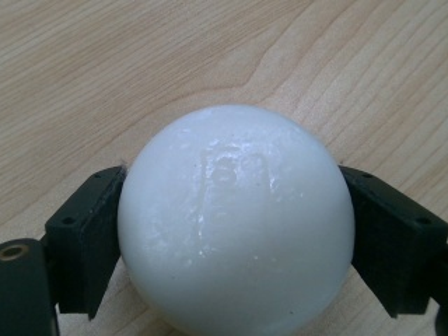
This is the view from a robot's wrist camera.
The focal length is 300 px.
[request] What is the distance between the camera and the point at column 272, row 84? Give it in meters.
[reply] About 0.129 m from the camera.
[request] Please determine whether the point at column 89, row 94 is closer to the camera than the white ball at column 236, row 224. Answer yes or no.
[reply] No
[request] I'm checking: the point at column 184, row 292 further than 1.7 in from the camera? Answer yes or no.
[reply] Yes
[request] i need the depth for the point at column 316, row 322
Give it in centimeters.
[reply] Looks like 10.5 cm.
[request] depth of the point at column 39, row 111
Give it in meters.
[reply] Roughly 0.118 m from the viewpoint.
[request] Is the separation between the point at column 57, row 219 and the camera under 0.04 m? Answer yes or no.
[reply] No
